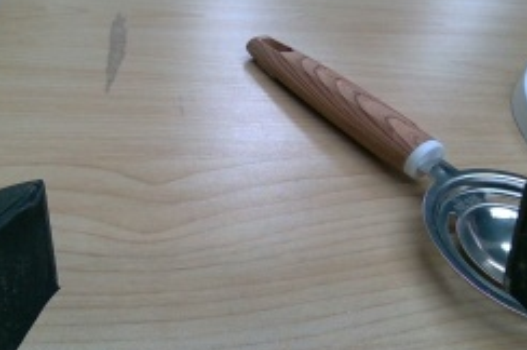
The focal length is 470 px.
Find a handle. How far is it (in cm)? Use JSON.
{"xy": [366, 119], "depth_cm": 19.8}
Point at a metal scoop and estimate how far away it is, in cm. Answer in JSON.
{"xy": [471, 204], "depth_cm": 17.3}
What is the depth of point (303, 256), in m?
0.160
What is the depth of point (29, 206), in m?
0.086
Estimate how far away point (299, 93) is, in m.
0.229
